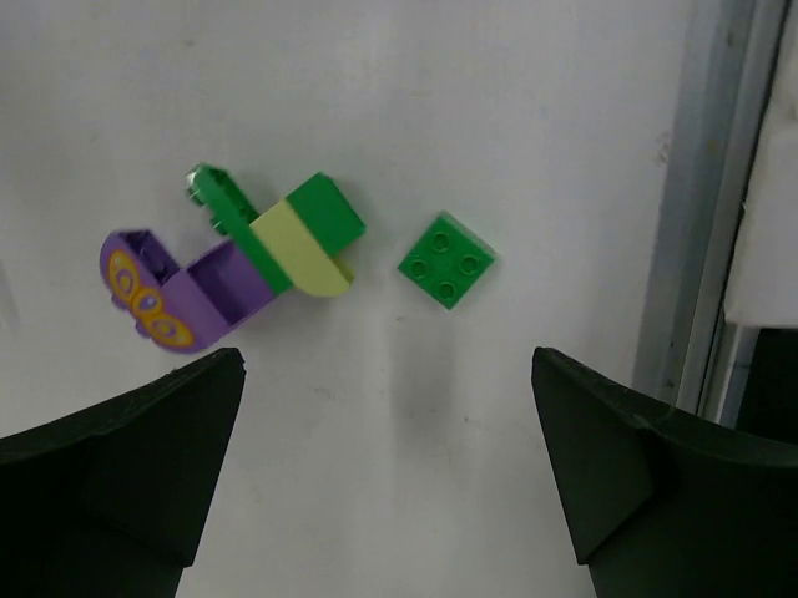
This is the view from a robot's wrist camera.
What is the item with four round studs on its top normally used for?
It is normally used for building toy structures by joining it to other pieces.
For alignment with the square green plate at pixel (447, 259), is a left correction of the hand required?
Nope
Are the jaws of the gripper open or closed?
They are open.
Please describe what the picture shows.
The picture shows a pale surface with a separate green toy brick and a group of purple, green and yellow-green toy bricks, viewed between two dark gripper fingers.
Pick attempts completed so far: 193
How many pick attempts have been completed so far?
A total of 193 pick attempts have been completed so far.
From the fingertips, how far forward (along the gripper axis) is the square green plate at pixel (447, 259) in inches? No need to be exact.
3 inches
